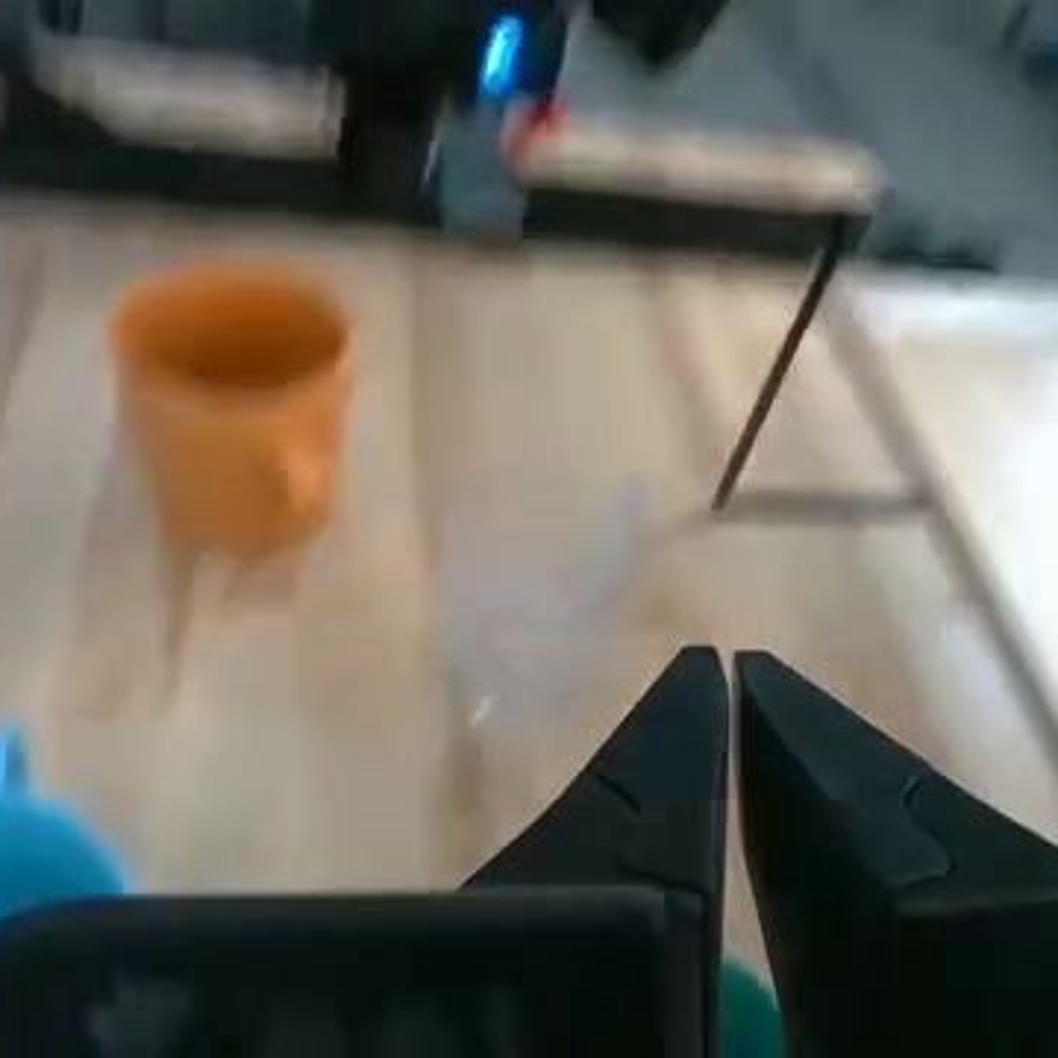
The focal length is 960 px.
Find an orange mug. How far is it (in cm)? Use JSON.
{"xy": [230, 333], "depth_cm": 39.0}
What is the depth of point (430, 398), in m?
0.498
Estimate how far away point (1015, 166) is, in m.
3.028
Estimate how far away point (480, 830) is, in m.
0.354
